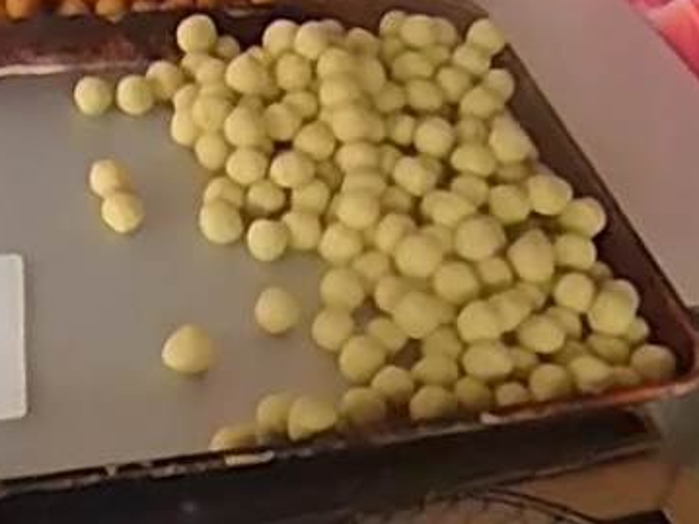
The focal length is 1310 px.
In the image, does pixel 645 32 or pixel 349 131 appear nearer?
pixel 349 131

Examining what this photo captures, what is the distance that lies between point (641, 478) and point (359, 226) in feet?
0.806

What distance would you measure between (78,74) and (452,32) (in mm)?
299

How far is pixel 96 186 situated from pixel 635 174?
1.955 feet

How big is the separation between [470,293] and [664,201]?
451 mm

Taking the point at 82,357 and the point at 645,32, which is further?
the point at 645,32

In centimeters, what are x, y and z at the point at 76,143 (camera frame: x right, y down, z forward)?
(-20.1, -8.8, 95.7)

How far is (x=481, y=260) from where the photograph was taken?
89.9cm

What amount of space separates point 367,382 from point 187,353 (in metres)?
0.114

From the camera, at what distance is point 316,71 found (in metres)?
0.982

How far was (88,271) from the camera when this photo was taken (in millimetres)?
850

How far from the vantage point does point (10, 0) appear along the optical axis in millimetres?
1131

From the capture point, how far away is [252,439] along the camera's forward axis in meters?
0.775

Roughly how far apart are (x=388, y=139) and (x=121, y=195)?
0.207 meters

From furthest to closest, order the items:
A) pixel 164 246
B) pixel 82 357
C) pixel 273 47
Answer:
pixel 273 47, pixel 164 246, pixel 82 357

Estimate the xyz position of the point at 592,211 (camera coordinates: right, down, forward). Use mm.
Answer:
(167, -35, 952)

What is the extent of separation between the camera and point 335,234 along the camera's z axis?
3.042ft

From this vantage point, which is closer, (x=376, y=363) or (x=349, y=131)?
(x=376, y=363)

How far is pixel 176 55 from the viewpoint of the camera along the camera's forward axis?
100.7cm

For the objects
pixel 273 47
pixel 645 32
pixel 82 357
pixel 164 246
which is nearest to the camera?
pixel 82 357

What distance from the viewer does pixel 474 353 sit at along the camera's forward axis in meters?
0.854

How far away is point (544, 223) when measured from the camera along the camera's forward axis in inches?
37.13

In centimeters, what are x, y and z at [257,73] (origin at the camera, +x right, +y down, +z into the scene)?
(-6.9, -14.2, 98.8)
